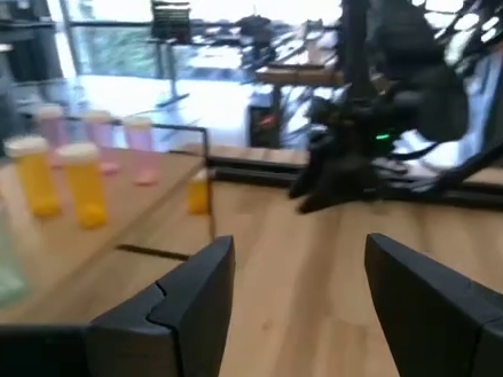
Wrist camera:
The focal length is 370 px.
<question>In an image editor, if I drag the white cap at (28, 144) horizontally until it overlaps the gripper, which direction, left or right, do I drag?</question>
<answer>right</answer>
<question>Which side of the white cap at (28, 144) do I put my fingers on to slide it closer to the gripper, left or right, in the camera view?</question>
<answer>left</answer>
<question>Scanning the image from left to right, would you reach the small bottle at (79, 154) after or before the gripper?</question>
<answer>before</answer>
